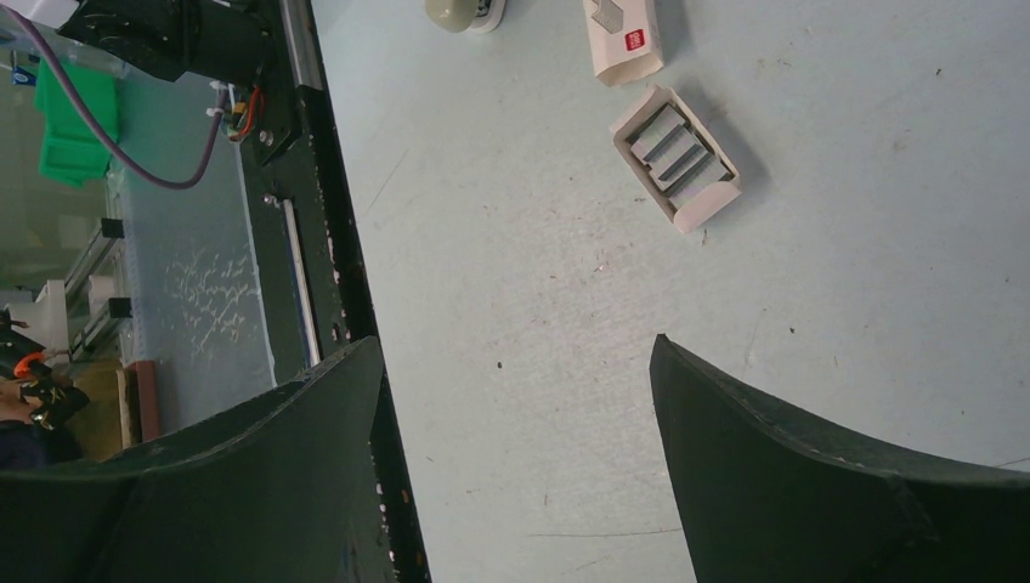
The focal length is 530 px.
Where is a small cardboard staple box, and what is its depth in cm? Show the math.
Pixel: (702, 199)
Edges: (643, 181), (707, 131)
Apparent size = √((707 − 643)² + (181 − 131)²) = 81 px
Actual size ≈ 3.4 cm
Distance = focal length × actual size / apparent size = 530 × 3.4 / 81 = 22.2 cm
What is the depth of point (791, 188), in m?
0.212
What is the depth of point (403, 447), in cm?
36.5
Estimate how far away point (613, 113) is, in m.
0.262
